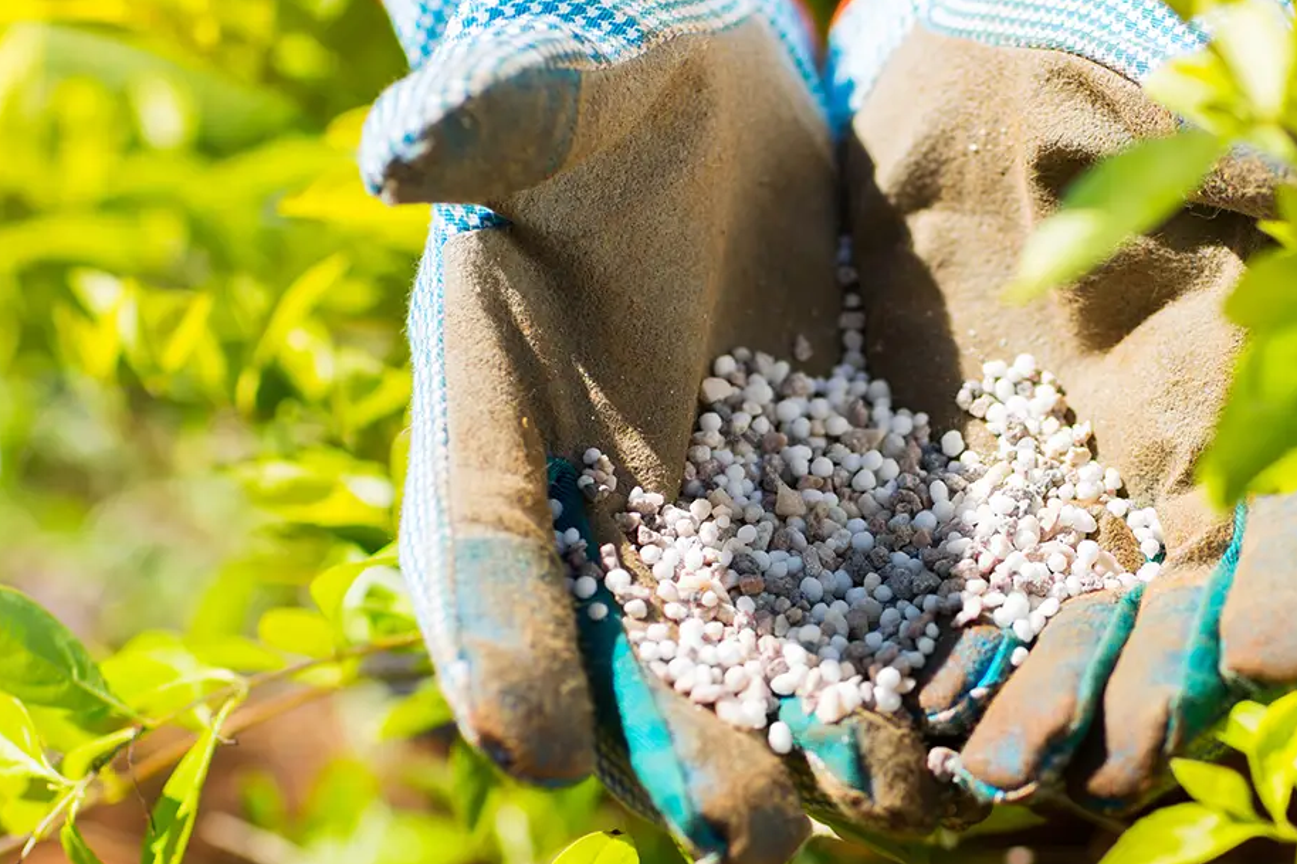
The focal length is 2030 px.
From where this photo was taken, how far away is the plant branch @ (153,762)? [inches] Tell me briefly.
Looks like 17.2 inches.
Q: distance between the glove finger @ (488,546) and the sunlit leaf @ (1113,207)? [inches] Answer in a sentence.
I get 5.2 inches.
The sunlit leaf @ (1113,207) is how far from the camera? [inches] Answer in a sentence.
That's 10.5 inches.
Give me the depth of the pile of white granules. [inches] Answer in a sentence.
It's about 16.1 inches away.
